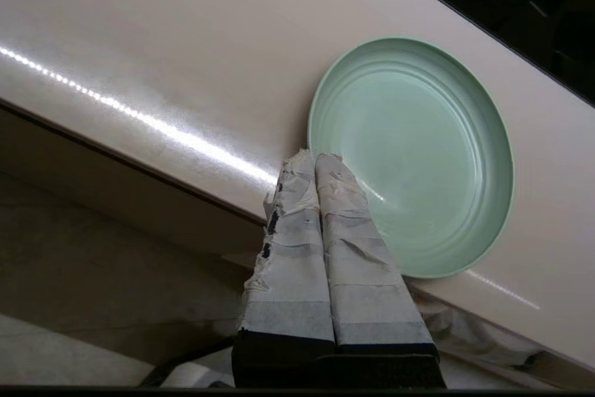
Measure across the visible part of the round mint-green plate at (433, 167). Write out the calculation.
Physical size ≈ 19.4 cm
Opposite edges: (348, 52), (491, 246)
Size in pixels = √((491 - 348)² + (246 - 52)²) = 241 px
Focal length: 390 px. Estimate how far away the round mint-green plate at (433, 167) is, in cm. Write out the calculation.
Depth = focal length · physical size / size in pixels = 390 · 19.4 / 241 = 31.4 cm
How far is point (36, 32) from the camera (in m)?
0.25
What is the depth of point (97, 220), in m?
1.05
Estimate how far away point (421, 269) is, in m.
0.29
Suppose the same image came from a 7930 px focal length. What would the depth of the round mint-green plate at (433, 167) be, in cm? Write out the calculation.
Depth = focal length · physical size / size in pixels = 7930 · 19.4 / 241 = 638.3 cm
